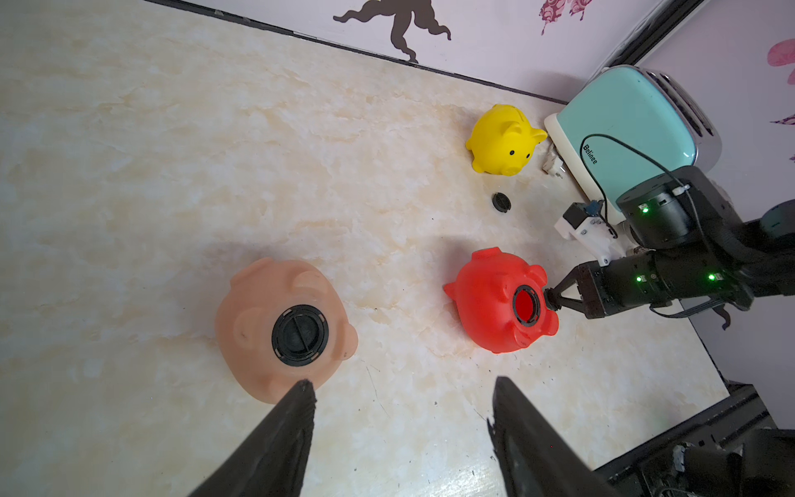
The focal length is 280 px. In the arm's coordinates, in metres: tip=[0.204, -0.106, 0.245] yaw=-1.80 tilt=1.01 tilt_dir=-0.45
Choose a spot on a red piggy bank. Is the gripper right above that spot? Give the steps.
Red piggy bank: at (495, 292)
Going straight down, the gripper lands at: (325, 400)
Error right in the picture ≈ 0.162 m
Error up in the picture ≈ 0.097 m
Picture right, in the arm's axes = (cos(yaw), sin(yaw)) = (cos(-1.80), sin(-1.80)) = (-0.227, -0.974)
Picture up, in the arm's axes = (-sin(yaw), cos(yaw)) = (0.974, -0.227)
Move = error right × picture right + error up × picture up = 0.162 × (-0.227, -0.974) + 0.097 × (0.974, -0.227) = (0.058, -0.180) m
New position = tip + move = (0.204, -0.106) + (0.058, -0.180) = (0.262, -0.286) m
Length of the move = √(0.058² + (-0.180)²) = 0.189 m
Lined up (within 0.02 m)? 0.189 ≥ 0.02, so no
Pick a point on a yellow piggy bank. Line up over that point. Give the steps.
Yellow piggy bank: at (503, 140)
Going straight down, the gripper lands at: (325, 400)
Error right in the picture ≈ 0.232 m
Error up in the picture ≈ 0.350 m
Picture right, in the arm's axes = (cos(yaw), sin(yaw)) = (cos(-1.80), sin(-1.80)) = (-0.227, -0.974)
Picture up, in the arm's axes = (-sin(yaw), cos(yaw)) = (0.974, -0.227)
Move = error right × picture right + error up × picture up = 0.232 × (-0.227, -0.974) + 0.350 × (0.974, -0.227) = (0.288, -0.305) m
New position = tip + move = (0.204, -0.106) + (0.288, -0.305) = (0.492, -0.411) m
Length of the move = √(0.288² + (-0.305)²) = 0.419 m
Lined up already (within 0.02 m)? 0.419 ≥ 0.02, so no
